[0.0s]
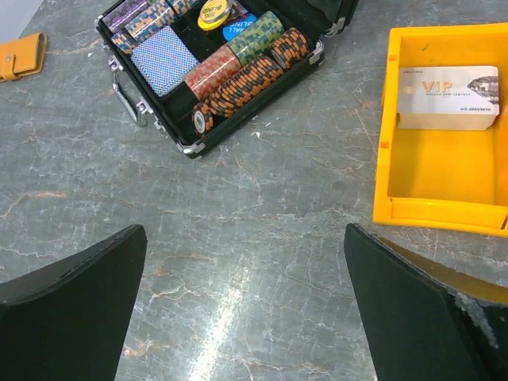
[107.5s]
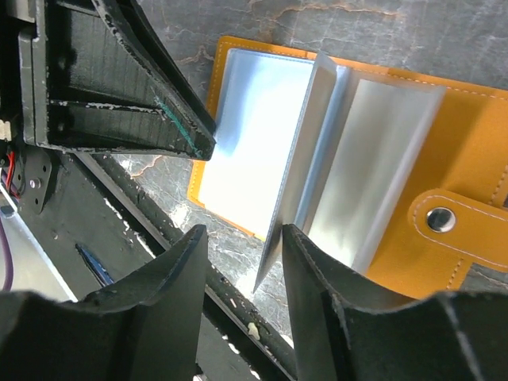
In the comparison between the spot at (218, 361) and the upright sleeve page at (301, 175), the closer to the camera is the upright sleeve page at (301, 175).
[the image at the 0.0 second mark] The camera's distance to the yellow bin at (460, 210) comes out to 11.5 inches.
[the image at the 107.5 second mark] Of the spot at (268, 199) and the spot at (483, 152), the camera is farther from the spot at (268, 199).
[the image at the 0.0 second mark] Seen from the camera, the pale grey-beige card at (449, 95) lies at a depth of 13.2 inches.
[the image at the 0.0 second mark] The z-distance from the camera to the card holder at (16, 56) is 22.2 inches.
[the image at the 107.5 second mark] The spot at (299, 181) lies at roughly 6.0 inches from the camera.
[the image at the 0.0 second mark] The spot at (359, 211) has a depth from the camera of 14.1 inches.
